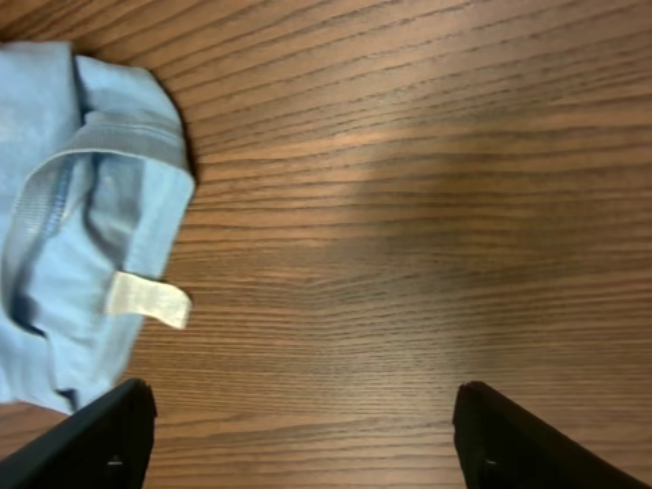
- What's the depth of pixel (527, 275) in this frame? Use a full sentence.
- Along the camera's viewing axis, pixel (527, 275) is 216 millimeters out.
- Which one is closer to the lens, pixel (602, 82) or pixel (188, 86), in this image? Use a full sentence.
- Of pixel (602, 82) and pixel (188, 86), the camera is closer to pixel (602, 82).
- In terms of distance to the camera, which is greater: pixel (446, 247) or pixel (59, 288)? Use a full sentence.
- Of pixel (446, 247) and pixel (59, 288), the camera is farther from pixel (59, 288).
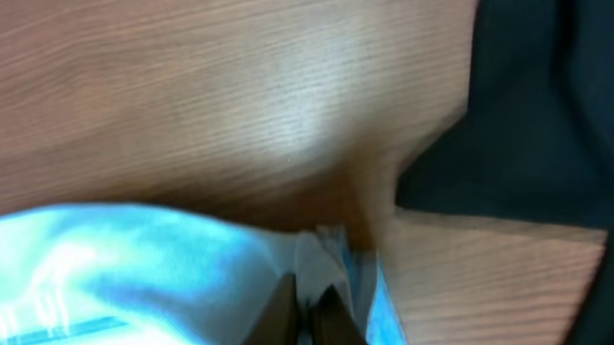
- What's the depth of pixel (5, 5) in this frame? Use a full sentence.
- Along the camera's viewing axis, pixel (5, 5) is 225 millimeters out.
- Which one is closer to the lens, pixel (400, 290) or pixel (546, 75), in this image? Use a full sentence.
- Of pixel (400, 290) and pixel (546, 75), the camera is closer to pixel (546, 75).
